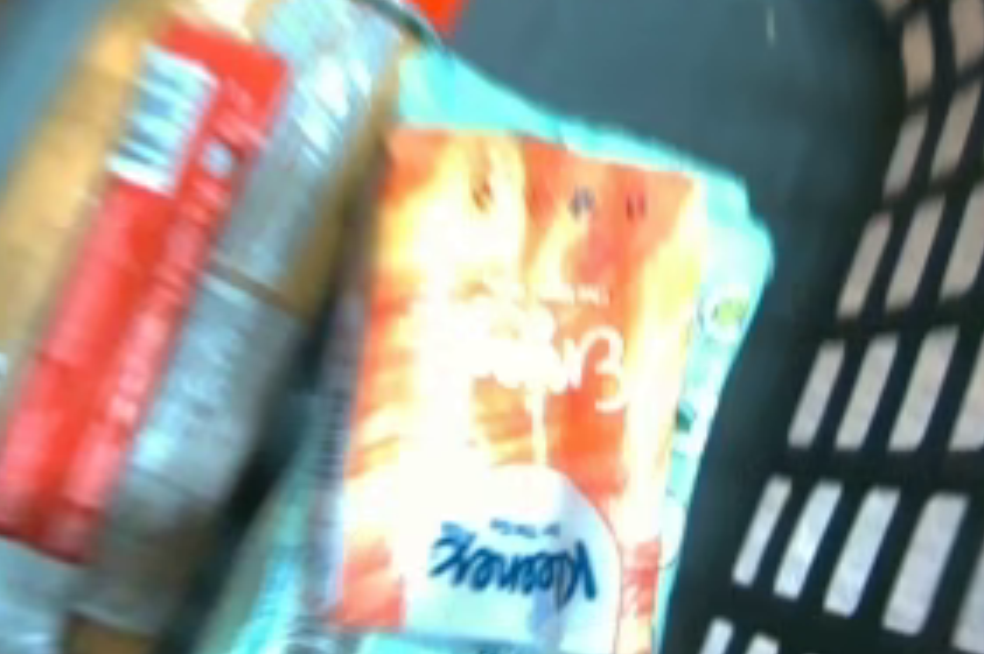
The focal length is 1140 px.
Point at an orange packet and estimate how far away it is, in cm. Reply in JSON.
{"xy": [537, 243], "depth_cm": 17.5}
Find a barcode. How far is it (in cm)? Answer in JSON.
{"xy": [180, 82], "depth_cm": 27.3}
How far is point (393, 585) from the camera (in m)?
0.162
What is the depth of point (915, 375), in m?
0.246
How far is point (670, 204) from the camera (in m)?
0.179
